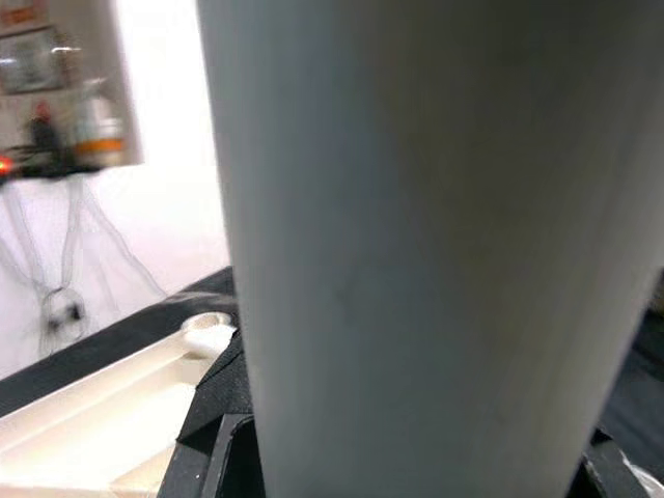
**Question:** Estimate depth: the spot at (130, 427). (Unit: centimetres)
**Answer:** Close to 44.0 centimetres.

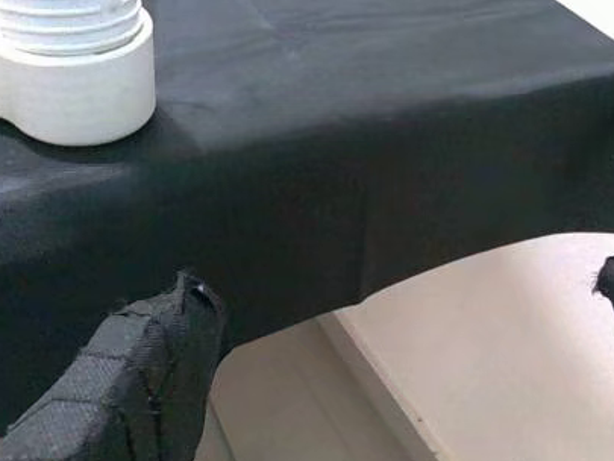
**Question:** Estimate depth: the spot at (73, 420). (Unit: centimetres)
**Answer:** Close to 6.8 centimetres.

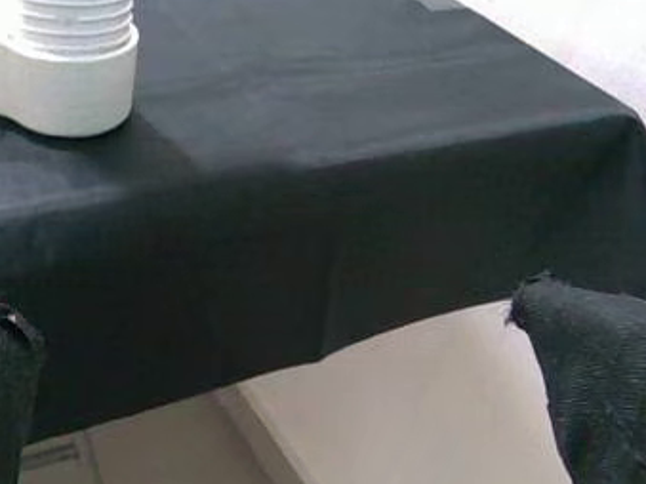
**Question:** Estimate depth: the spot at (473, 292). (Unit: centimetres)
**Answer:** Close to 39.8 centimetres.

